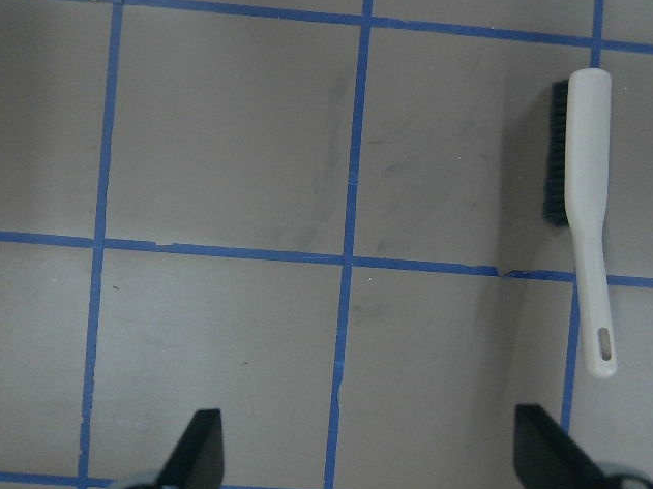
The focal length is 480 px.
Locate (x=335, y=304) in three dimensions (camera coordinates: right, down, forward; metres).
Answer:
(0.009, 0.060, 0.481)

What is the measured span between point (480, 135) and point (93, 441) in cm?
49.3

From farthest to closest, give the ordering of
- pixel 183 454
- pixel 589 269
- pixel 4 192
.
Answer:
pixel 4 192 > pixel 589 269 > pixel 183 454

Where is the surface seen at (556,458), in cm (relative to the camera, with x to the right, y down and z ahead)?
(5.7, 5.3, 11.7)

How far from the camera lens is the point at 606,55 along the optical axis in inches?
18.90

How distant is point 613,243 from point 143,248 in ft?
1.559

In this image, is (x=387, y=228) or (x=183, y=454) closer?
(x=183, y=454)

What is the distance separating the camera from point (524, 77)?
0.479m

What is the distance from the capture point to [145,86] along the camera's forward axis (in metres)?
0.469

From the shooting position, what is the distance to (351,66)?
0.474m

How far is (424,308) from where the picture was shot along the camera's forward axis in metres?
0.483

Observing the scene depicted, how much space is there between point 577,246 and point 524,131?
12.9 centimetres

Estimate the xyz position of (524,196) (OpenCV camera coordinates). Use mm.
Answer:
(201, -48, 482)

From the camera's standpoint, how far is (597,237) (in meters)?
0.429

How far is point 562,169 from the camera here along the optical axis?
48.1 cm

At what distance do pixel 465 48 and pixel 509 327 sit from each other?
28.6cm

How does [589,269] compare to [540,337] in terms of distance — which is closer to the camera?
[589,269]

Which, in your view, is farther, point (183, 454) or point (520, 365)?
point (520, 365)

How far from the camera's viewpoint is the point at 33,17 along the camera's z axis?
463 millimetres

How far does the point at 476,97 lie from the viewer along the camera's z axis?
0.478 m

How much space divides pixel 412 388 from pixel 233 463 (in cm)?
19.5

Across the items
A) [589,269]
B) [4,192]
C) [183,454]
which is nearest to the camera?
[183,454]

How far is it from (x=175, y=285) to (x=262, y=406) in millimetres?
149
